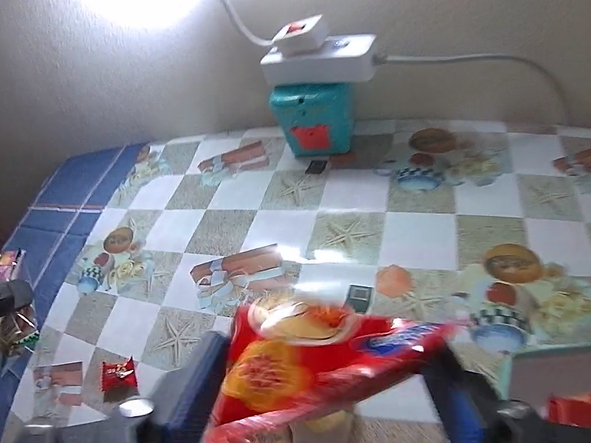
Query: Pushing it toward the image centre, which direction does the small red candy near column 119, row 374 go: left or right?
Result: right
Query: If the lens is focused on the small red candy near column 119, row 374, should I tell the photographer to turn the focus nearer or farther to sharpen the red snack packet near column 315, row 374?
Result: nearer
Query: From the camera's view, does putting your hand on the right side of the small red candy near column 119, row 374 and pushing move the small red candy near column 119, row 374 toward the red snack packet near column 315, row 374?
Result: no
